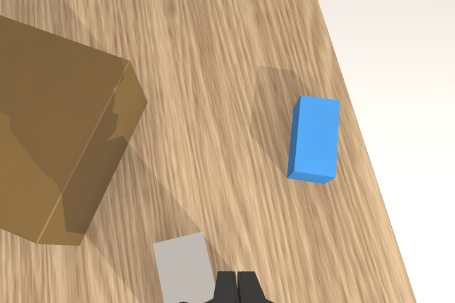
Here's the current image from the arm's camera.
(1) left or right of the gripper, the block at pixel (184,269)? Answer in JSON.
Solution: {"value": "left"}
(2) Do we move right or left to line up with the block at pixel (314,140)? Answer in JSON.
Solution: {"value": "right"}
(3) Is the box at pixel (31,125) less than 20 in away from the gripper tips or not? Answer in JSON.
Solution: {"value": true}
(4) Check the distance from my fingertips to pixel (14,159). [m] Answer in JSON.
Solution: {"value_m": 0.161}
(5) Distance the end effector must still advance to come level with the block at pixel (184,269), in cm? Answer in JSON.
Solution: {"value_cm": 7.9}
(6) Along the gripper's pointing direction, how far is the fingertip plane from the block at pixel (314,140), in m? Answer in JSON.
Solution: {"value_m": 0.119}
